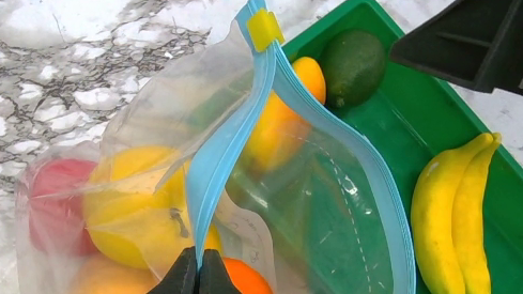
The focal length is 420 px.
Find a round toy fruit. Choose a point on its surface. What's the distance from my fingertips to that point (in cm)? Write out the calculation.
Where the fingertips would meet: at (201, 258), depth ~ 14.9 cm
Round toy fruit: at (57, 220), depth ~ 32.3 cm
Ahead = object depth - fingertip depth = 32.3 - 14.9 = 17.4 cm
Right of the fingertips ~ -12.0 cm
Down from the fingertips ~ -0.7 cm
Straight-line distance = sqrt(ahead**2 + right**2 + down**2) = sqrt(17.4**2 + (-12.0)**2 + (-0.7)**2) = 21.1 cm
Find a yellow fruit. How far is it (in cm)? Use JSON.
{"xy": [467, 207], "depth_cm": 41.3}
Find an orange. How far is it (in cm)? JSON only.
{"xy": [251, 284], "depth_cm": 26.5}
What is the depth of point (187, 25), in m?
0.421
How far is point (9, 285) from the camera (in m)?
0.321
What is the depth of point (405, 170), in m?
0.447
